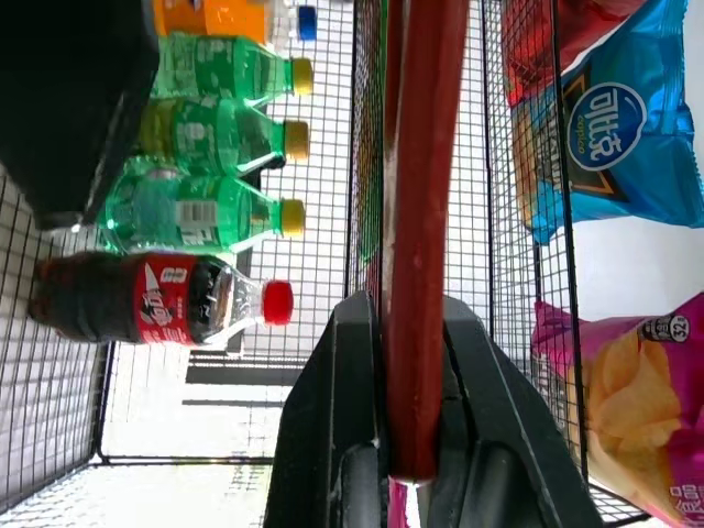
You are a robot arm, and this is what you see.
- camera-to-surface at column 371, row 400 distance: 0.062 metres
- camera depth of the surface at column 238, row 178: 0.334 metres
- the surface at column 223, row 37 range from camera: 0.336 metres
- the surface at column 199, row 322 depth (from camera): 0.259 metres
- the surface at column 308, row 382 z-depth: 0.067 metres
- the surface at column 494, row 406 to the surface at column 223, row 37 dist: 0.358 metres
